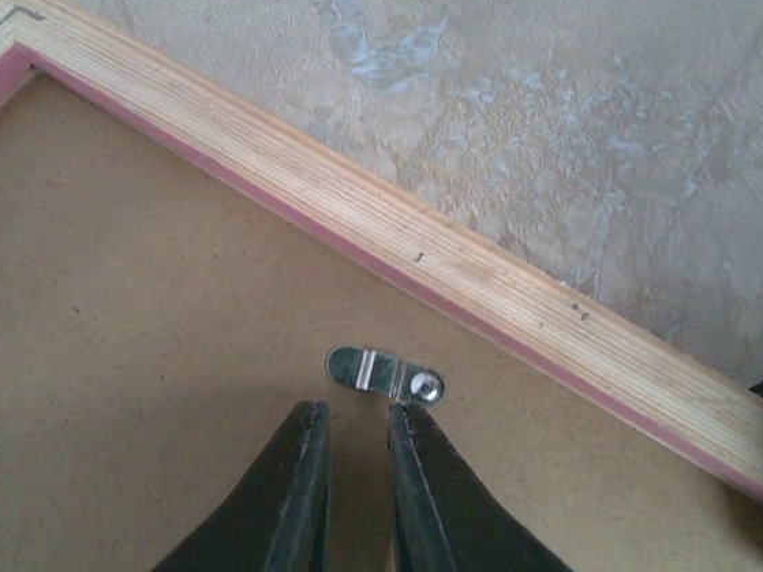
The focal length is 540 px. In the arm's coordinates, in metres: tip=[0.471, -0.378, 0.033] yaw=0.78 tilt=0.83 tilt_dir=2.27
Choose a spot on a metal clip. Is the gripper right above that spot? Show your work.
Metal clip: pixel (385, 373)
Going straight down, the gripper lands at: (358, 436)
Offset right in the image ~ 0.005 m
Offset up in the image ~ 0.012 m
Image right, in the arm's axes = (cos(yaw), sin(yaw)) = (cos(0.78), sin(0.78)) = (0.711, 0.703)
Image up, in the arm's axes = (-sin(yaw), cos(yaw)) = (-0.703, 0.711)
Move = offset right * image right + offset up * image up = 0.005 * (0.711, 0.703) + 0.012 * (-0.703, 0.711) = (-0.005, 0.012) m
Goal = tip + move = (0.471, -0.378) + (-0.005, 0.012) = (0.466, -0.366) m
Length of the move = sqrt((-0.005)**2 + 0.012**2) = 0.013 m
Lined up (within 0.02 m)? 0.013 < 0.02, so yes
